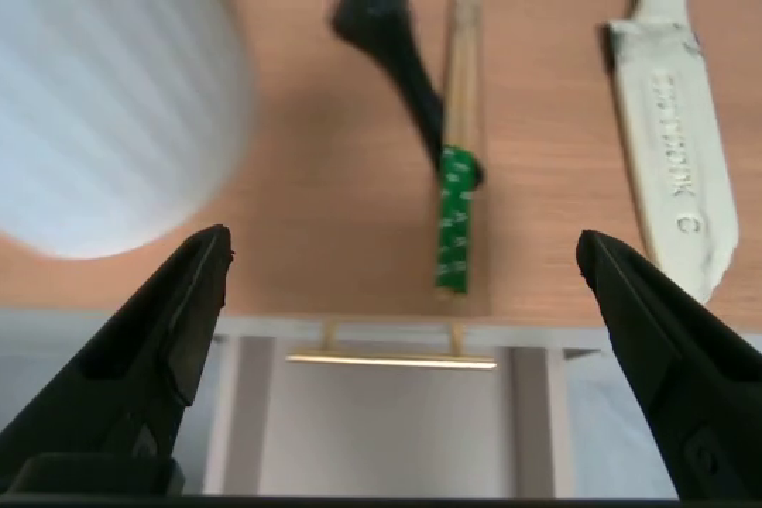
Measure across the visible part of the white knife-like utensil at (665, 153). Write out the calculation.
Real span: about 4.6 cm
Endpoints: (626, 162), (721, 141)
Apparent span = sqrt((721 - 626)^2 + (162 - 141)^2) = 97 px
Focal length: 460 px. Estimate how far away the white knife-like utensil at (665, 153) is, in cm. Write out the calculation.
Depth = focal length * real span / apparent span = 460 * 4.6 / 97 = 21.8 cm
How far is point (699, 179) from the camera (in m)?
0.205
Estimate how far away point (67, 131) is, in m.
0.155
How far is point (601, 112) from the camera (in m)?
0.228
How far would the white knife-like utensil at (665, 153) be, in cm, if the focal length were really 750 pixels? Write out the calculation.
Depth = focal length * real span / apparent span = 750 * 4.6 / 97 = 35.6 cm
